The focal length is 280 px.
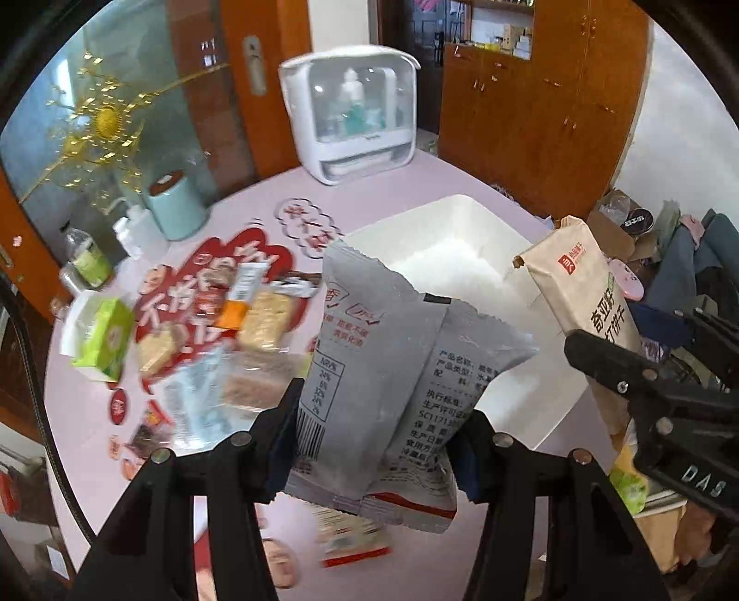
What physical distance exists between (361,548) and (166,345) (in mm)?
363

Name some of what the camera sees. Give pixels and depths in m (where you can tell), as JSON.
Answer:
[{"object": "teal roll", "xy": [178, 208], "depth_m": 0.457}, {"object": "grey snack packet", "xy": [384, 370], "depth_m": 0.076}, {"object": "white bin", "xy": [462, 259], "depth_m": 0.432}, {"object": "white lidded case", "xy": [356, 116], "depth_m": 0.491}, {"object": "green box", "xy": [104, 338]}]

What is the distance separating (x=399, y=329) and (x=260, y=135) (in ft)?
2.264

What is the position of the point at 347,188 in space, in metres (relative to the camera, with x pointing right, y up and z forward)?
(-0.043, 0.267, 0.569)

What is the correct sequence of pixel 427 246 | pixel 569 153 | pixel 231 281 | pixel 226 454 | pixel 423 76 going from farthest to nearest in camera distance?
pixel 423 76 → pixel 569 153 → pixel 427 246 → pixel 231 281 → pixel 226 454

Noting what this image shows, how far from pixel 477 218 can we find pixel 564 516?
420 millimetres

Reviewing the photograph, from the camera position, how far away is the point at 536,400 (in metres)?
0.298

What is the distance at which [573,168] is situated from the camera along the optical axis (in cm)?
119.7

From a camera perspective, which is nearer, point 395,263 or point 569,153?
point 395,263

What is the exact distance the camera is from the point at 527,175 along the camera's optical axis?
59.92 inches

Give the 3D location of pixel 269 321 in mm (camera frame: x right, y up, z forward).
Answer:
(-126, -10, 352)

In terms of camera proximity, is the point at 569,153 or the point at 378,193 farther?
the point at 569,153

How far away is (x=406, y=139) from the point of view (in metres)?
0.550

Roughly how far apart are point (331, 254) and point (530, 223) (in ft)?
1.800

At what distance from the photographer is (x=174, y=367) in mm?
340

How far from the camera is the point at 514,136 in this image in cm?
142.0

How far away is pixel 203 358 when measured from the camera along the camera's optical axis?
330mm

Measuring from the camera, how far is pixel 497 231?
374mm
